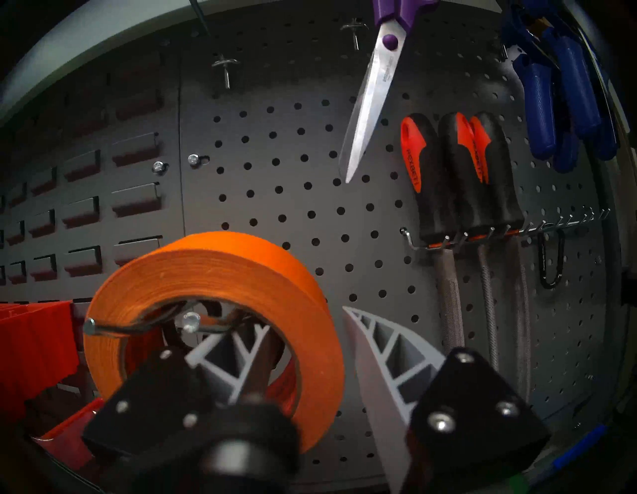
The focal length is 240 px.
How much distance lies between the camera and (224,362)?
0.078m

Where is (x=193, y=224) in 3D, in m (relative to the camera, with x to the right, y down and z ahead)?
(-0.106, -0.018, 0.207)

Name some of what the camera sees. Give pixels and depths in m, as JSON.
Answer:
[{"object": "metal hook", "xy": [113, 330], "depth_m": 0.078}, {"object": "roll", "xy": [214, 269], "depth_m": 0.079}]

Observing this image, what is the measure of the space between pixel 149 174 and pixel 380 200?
21.3 cm

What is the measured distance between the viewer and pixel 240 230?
0.207 m

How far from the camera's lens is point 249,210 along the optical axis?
207mm

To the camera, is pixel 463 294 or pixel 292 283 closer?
pixel 292 283

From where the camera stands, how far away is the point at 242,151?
210 mm

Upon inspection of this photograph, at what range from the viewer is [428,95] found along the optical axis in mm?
211

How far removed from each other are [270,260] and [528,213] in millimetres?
254

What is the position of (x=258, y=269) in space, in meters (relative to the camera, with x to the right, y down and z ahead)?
(-0.019, 0.008, 0.081)

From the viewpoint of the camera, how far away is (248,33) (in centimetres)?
21.6

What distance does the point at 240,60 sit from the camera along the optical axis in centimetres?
21.4

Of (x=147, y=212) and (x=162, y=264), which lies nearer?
(x=162, y=264)

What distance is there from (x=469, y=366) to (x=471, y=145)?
0.592ft

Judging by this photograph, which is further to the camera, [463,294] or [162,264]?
[463,294]

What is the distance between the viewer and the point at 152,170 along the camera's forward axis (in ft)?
0.687

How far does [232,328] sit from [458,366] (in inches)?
2.95
